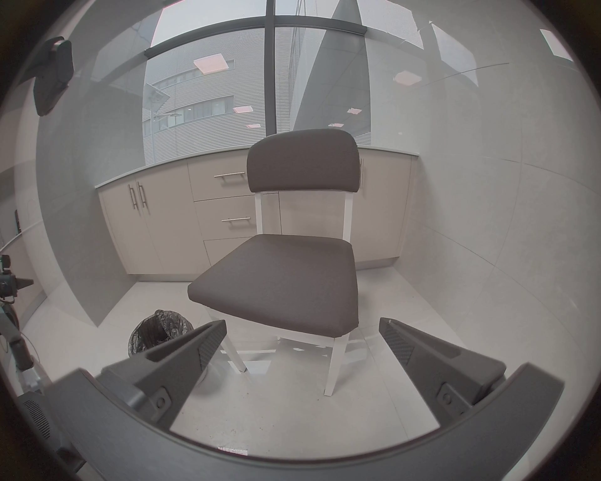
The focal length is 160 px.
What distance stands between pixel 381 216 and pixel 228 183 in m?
0.847

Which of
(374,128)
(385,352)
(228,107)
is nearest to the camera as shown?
(385,352)

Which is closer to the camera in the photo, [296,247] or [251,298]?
[251,298]

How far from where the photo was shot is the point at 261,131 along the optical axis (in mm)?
1055

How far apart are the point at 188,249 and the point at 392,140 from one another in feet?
4.943

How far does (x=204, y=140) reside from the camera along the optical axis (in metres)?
1.034

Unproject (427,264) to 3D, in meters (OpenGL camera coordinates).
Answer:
(0.729, -0.134, -0.772)

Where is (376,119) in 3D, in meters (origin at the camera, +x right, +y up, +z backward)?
(0.614, 0.972, -1.034)

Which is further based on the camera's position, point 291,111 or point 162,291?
point 291,111

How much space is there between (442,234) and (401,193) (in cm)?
32.7

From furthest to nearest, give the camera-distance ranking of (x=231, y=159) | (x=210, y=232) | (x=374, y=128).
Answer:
(x=374, y=128)
(x=210, y=232)
(x=231, y=159)

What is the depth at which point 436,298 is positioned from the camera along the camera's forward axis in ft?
2.273

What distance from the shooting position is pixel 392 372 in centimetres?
46.0

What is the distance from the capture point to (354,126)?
112.2 cm

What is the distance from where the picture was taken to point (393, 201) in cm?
84.7

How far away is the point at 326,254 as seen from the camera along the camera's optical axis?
44.3 cm

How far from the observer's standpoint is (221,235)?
835mm

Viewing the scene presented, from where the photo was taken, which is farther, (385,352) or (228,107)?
(228,107)

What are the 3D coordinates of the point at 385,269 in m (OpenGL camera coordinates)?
(0.632, -0.207, -1.100)

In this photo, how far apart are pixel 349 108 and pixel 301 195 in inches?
37.66

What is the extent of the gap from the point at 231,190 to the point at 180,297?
0.758 meters

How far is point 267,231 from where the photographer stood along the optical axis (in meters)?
0.852

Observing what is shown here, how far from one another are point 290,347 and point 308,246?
1.510 ft
